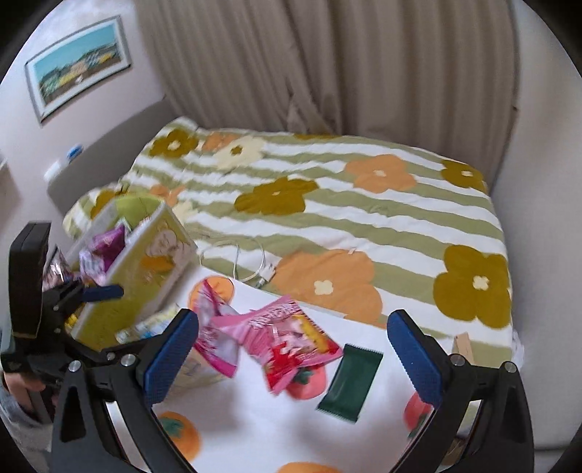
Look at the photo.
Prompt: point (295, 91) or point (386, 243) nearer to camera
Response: point (386, 243)

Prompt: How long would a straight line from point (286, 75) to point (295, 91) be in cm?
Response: ~8.8 cm

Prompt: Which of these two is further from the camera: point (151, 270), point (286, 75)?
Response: point (286, 75)

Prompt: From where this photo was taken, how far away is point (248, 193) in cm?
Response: ~68.7 cm

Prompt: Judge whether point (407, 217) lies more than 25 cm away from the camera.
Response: yep

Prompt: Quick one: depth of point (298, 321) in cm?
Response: ~21.4 cm

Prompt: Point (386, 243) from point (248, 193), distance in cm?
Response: ~44.0 cm

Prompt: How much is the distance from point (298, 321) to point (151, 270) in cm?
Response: ~19.9 cm

